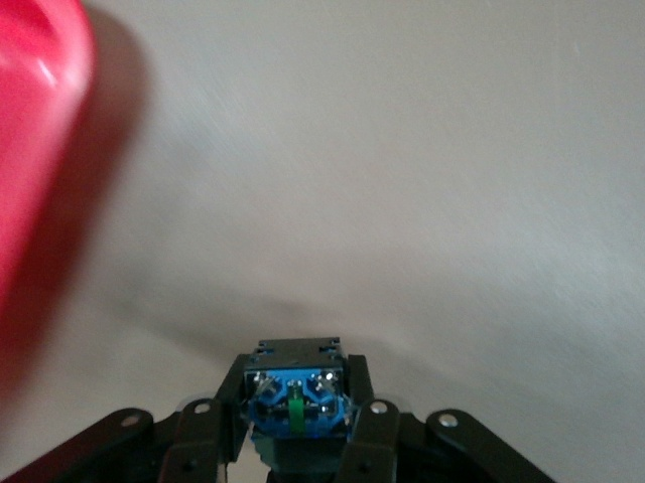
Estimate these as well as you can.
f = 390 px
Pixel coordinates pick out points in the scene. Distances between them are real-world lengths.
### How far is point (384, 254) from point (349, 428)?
about 3.4 in

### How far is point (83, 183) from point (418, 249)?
about 6.6 in

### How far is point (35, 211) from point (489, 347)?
about 8.6 in

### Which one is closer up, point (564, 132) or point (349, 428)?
point (349, 428)

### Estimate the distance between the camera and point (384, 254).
about 7.5 in

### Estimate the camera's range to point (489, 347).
about 7.6 in

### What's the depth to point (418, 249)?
about 7.4 in

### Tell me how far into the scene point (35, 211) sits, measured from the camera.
about 6.6 in

